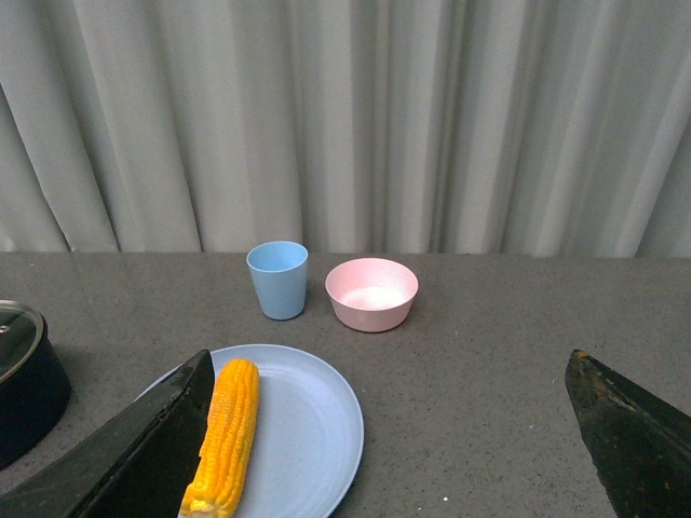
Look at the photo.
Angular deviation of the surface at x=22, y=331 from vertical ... 38°
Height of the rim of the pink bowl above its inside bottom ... 0.041 meters
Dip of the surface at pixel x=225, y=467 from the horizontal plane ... 43°
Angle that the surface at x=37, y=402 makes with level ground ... 85°
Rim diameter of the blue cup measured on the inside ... 0.070 meters
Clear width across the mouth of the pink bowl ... 0.107 meters
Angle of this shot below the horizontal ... 30°
